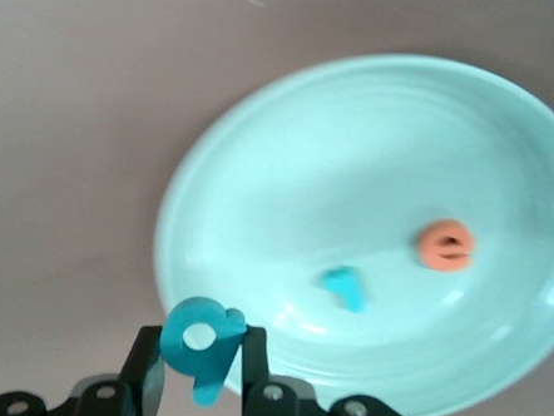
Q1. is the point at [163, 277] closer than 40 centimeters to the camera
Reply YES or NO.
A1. YES

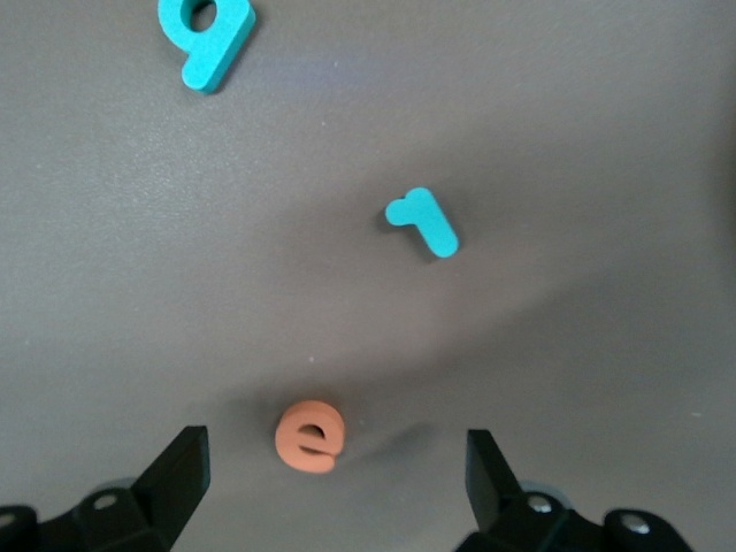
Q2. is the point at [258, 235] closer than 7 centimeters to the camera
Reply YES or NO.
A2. NO

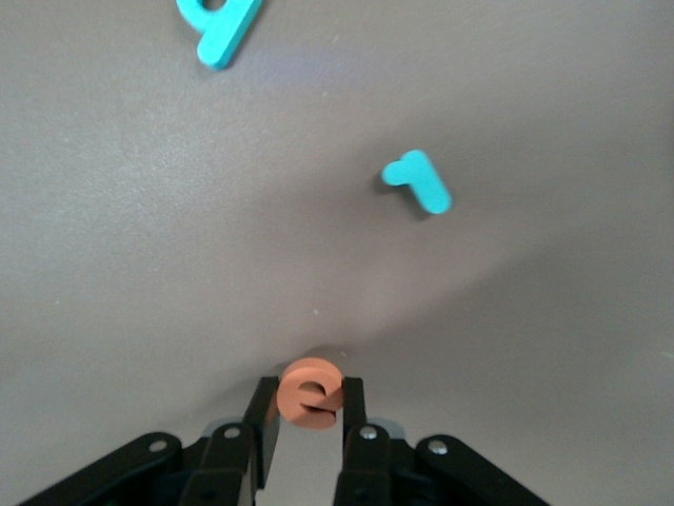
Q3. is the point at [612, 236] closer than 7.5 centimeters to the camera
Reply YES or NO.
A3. NO

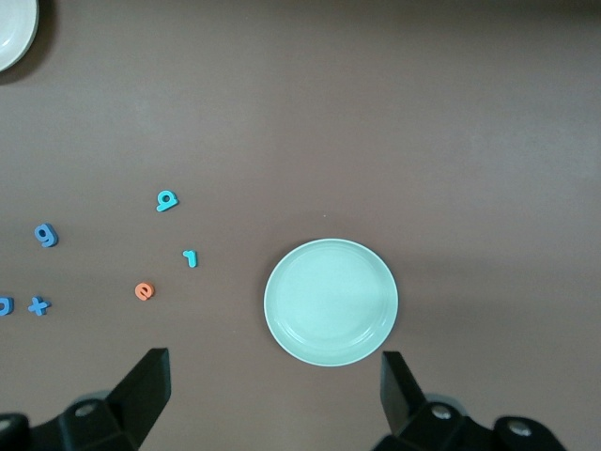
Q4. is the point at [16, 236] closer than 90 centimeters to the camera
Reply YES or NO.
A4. YES

